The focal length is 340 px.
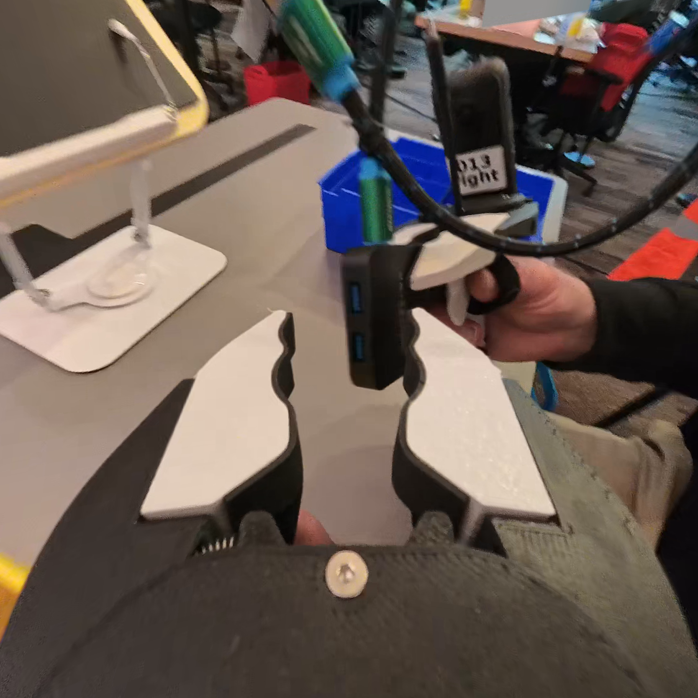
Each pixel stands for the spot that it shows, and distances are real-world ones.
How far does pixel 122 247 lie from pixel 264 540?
0.52 meters

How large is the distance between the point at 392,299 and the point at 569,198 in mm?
2713

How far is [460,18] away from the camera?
1497mm

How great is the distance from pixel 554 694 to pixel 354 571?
0.03 metres

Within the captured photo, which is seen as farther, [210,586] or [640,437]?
[640,437]

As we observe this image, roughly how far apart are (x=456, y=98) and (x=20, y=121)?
325mm

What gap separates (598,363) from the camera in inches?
11.60

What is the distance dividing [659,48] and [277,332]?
2.52m

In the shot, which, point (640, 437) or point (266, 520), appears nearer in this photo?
point (266, 520)

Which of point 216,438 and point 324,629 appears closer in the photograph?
point 324,629

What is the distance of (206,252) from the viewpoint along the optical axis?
465 millimetres

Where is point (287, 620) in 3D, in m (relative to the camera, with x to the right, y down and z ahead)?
(-0.008, 0.036, 0.045)

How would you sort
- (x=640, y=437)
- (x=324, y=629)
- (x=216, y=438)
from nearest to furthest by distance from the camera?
(x=324, y=629)
(x=216, y=438)
(x=640, y=437)

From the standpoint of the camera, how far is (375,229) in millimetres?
138

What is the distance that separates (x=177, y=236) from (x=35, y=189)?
0.742 ft

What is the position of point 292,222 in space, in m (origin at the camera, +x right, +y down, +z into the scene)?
(-0.091, -0.203, 0.535)

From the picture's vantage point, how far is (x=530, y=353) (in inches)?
10.92

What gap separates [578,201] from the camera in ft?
7.25

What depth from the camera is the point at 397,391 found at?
363 mm

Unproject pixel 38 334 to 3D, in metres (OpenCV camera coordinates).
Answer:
(-0.331, -0.015, 0.358)

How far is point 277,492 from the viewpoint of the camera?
0.07 m

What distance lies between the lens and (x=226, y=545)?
0.220 feet

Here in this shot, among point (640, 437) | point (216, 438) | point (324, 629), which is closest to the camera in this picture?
point (324, 629)
